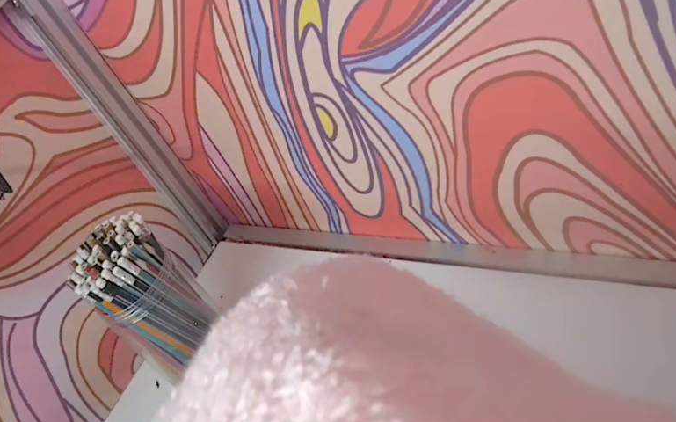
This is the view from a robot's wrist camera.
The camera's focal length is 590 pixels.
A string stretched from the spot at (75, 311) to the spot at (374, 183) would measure 38 cm.
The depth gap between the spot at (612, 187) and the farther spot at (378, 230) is 17 cm.
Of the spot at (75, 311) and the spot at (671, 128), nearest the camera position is the spot at (671, 128).
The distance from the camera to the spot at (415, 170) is 56 cm.
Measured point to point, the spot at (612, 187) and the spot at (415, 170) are 16 cm apart.
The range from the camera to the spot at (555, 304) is 49 cm.
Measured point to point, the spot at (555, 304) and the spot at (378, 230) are 21 cm apart.
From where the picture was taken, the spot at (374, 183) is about 60 cm away.
